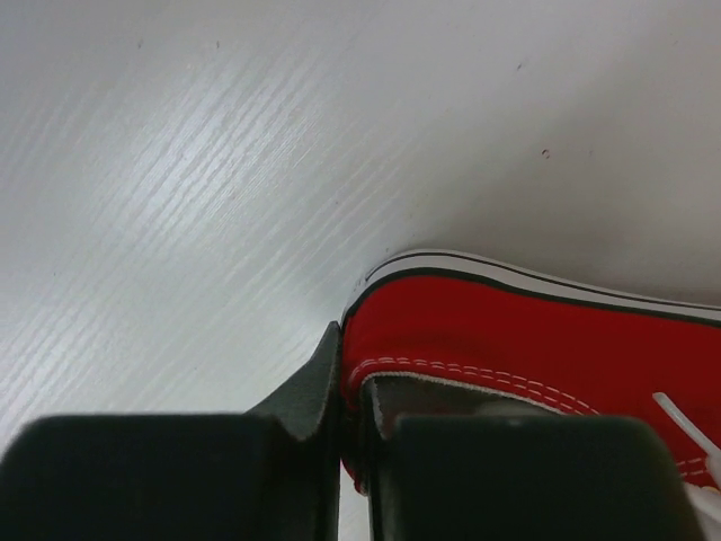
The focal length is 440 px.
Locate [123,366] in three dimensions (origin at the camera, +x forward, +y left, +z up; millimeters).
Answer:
(180, 97, -39)

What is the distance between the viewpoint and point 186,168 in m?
0.153

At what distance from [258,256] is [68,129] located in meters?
0.078

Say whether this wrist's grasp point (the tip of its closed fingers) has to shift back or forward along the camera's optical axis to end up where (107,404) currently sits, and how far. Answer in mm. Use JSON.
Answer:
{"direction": "forward", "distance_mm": 37}

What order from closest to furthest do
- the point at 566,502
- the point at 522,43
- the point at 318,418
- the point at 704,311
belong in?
the point at 566,502
the point at 318,418
the point at 522,43
the point at 704,311

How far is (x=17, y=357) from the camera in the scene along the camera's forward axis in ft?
0.591

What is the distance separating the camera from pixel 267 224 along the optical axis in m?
0.159

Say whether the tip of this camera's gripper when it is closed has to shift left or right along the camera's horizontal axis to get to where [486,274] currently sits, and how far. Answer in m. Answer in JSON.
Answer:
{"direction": "right", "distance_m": 0.046}

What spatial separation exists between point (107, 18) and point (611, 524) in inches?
6.95

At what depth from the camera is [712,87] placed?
0.140m

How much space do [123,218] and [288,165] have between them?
65mm

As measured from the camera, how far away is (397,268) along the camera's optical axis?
0.153m

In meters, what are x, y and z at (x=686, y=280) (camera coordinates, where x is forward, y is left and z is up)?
(0.161, -0.121, -0.003)

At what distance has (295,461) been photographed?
4.6 centimetres

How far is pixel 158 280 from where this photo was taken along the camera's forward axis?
0.167m

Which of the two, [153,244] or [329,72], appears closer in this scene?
[329,72]

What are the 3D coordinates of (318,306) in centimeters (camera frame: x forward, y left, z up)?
(16.8, 1.5, -1.3)

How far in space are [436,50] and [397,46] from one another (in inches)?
0.50

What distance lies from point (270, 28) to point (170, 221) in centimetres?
7.5

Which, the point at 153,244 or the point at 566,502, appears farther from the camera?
the point at 153,244

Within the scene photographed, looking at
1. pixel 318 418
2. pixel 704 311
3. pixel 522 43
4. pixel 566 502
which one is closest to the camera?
pixel 566 502

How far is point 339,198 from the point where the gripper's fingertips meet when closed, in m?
0.047

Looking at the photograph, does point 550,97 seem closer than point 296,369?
Yes

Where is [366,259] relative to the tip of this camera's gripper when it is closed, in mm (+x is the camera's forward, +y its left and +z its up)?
(13, -5, 25)

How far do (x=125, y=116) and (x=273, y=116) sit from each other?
0.051 m

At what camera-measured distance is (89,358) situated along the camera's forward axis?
0.587 ft

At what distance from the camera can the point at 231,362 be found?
0.582 ft
